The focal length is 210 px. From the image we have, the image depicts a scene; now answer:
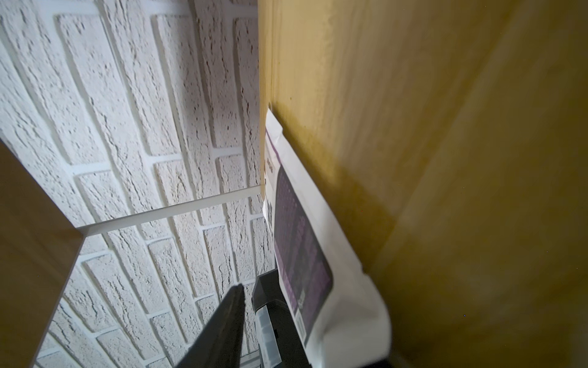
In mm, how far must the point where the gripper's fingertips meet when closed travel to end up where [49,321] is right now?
162

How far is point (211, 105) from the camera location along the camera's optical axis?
0.968 ft

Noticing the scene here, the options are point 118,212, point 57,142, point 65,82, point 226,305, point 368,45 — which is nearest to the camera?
point 368,45

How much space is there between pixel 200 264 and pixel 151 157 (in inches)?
8.68

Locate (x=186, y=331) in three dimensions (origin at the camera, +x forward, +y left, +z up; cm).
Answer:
(48.3, 22.8, -32.9)

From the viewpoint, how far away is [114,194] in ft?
0.998

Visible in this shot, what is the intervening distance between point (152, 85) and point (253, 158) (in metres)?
0.164

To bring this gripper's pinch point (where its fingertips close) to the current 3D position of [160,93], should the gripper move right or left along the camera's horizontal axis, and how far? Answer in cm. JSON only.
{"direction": "left", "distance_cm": 16.1}

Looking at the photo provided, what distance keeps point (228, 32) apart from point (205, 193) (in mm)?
224

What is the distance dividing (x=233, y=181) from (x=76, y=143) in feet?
0.676

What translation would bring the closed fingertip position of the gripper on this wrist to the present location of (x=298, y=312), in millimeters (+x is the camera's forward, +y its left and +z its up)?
(4, -6, -9)

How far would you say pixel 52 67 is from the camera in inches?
8.93

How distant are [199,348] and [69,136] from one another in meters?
0.326

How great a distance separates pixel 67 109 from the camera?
9.69 inches

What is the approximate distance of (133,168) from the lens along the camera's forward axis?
298 millimetres

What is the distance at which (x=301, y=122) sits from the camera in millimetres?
95

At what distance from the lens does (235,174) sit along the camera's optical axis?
35.2 centimetres

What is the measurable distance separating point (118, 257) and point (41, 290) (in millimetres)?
257

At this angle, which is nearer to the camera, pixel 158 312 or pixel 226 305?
pixel 226 305

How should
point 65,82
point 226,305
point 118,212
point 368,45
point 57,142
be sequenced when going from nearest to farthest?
point 368,45 < point 226,305 < point 65,82 < point 57,142 < point 118,212

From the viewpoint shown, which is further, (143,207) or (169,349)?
(169,349)

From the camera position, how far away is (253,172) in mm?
361

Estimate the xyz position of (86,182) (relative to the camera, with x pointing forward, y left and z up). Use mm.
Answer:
(286, 273, -2)

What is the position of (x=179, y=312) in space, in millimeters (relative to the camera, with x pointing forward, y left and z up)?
(449, 228, -267)

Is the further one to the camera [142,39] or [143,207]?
[143,207]

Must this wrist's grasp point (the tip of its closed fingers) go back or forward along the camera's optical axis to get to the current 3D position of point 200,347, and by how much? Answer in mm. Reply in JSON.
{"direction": "back", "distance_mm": 31}

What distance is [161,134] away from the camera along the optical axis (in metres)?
0.291
